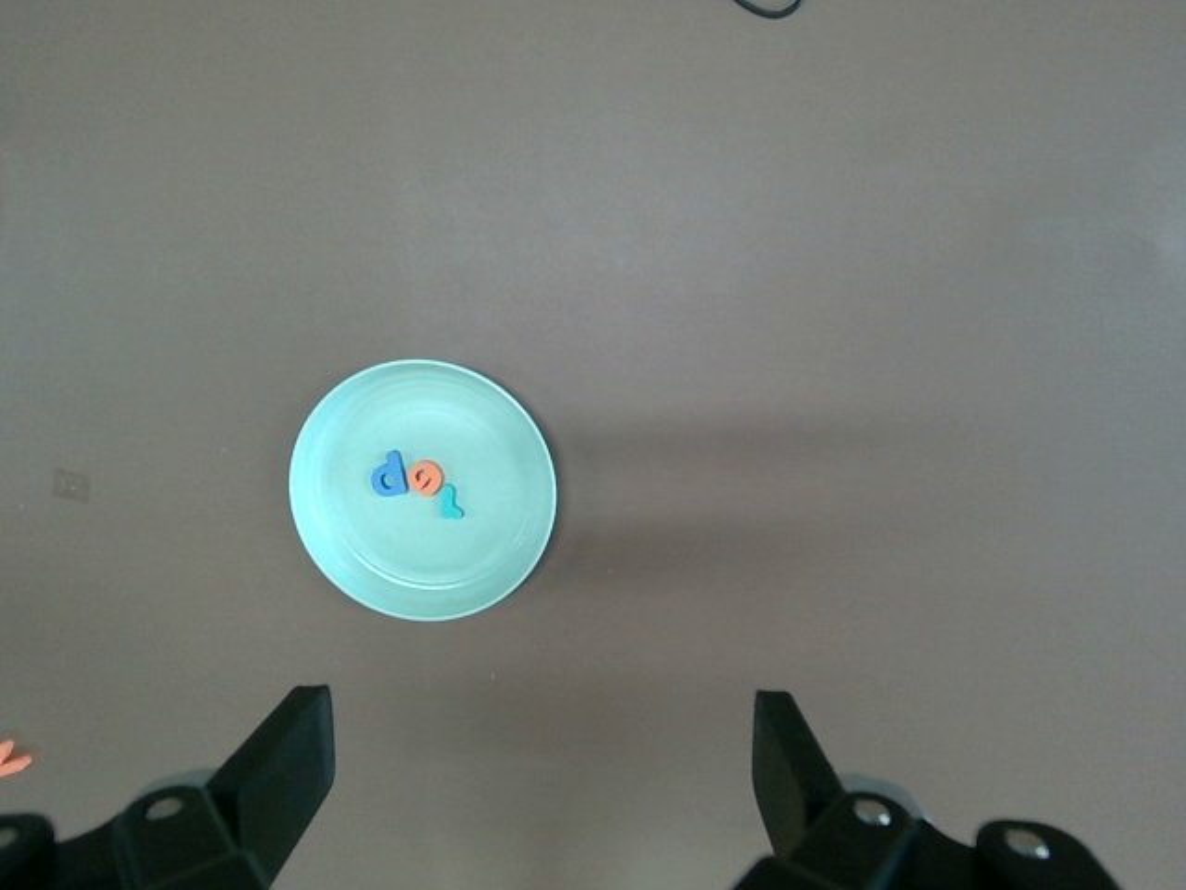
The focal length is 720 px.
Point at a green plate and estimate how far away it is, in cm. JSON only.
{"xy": [417, 566], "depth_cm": 55.7}
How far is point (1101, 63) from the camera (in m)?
0.486
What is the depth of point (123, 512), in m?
0.567
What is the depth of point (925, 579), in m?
0.551
